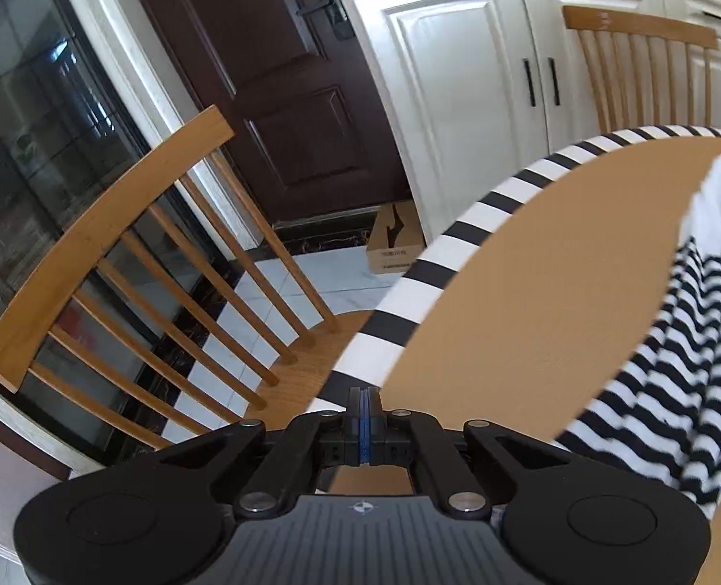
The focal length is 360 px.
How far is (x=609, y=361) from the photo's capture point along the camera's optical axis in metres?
0.154

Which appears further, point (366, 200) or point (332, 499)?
point (366, 200)

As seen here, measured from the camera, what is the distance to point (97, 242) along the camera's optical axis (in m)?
0.364

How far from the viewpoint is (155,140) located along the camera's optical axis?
1.435m

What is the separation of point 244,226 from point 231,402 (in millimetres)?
990

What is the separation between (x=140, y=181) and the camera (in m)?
0.411

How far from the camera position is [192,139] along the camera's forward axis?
450 mm

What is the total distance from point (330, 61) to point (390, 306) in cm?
142.6

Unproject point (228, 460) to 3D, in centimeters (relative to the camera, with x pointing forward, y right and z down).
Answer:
(7.3, -3.1, 3.9)

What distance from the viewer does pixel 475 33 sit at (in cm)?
70.4

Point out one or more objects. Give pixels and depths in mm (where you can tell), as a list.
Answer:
- wooden chair [135,285]
- round brown table [542,285]: 203 mm
- black-and-white striped shirt [671,362]
- cardboard box [394,242]: 1421 mm

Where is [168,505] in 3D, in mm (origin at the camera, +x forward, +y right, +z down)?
(52, -37, 40)

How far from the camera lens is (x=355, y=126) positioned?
57.96 inches

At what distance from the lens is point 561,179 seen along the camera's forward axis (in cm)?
26.9

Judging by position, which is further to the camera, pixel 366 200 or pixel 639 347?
pixel 366 200

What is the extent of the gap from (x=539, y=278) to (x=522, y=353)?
5.8cm

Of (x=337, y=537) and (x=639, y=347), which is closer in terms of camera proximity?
(x=337, y=537)

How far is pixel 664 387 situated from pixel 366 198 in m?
1.690
